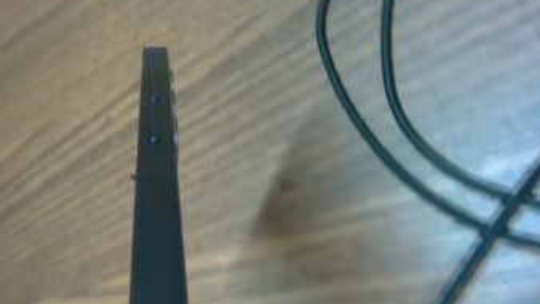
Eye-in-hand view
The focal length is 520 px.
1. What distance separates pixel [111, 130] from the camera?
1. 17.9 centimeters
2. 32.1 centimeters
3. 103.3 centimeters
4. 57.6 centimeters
2
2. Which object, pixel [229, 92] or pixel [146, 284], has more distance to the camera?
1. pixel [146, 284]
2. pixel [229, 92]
2
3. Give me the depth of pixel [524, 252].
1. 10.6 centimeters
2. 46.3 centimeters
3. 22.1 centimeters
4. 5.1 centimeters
3
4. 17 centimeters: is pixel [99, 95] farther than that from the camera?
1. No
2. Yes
2
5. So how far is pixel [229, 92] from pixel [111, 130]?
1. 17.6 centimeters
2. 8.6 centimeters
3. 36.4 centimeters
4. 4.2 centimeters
2
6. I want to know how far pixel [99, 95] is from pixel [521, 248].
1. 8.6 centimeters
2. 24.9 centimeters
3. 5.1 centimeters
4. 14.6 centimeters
2
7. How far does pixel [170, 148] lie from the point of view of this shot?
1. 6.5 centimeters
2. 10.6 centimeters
2
